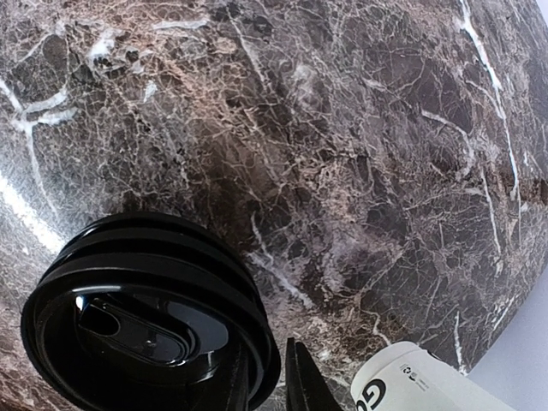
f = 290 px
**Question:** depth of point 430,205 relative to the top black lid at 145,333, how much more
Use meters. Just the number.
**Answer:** 0.062

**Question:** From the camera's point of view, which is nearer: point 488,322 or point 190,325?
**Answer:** point 190,325

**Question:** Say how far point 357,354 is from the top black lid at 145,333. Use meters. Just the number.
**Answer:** 0.136

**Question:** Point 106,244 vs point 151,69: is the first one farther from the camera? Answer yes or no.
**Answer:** no

